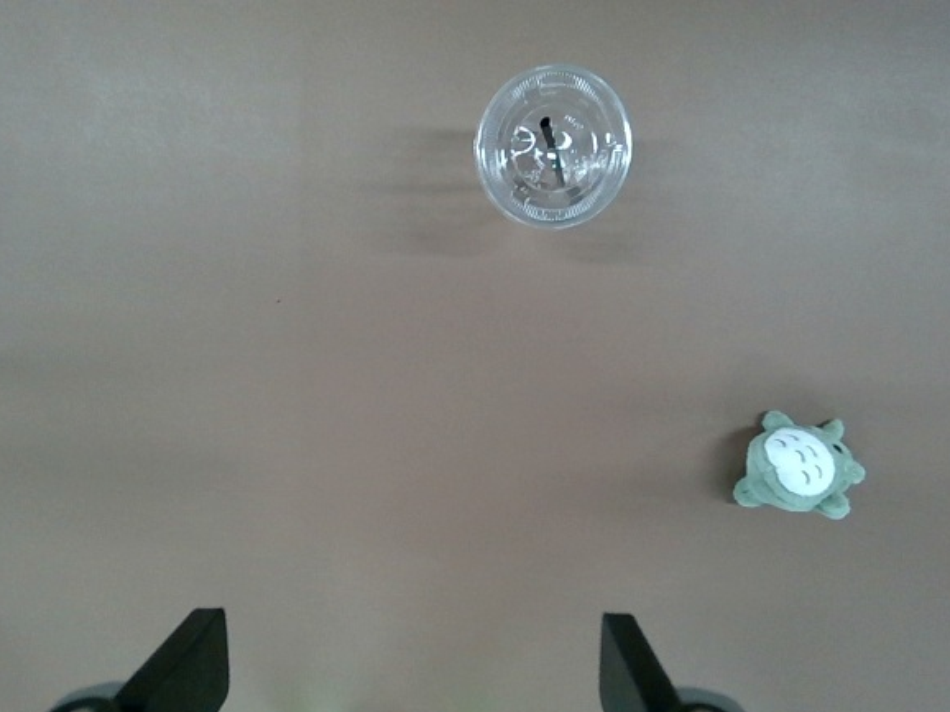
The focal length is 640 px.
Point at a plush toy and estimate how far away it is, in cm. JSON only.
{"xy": [804, 469], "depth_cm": 53.8}
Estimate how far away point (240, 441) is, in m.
0.602
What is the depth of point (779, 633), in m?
0.653
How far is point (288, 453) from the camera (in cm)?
60.5
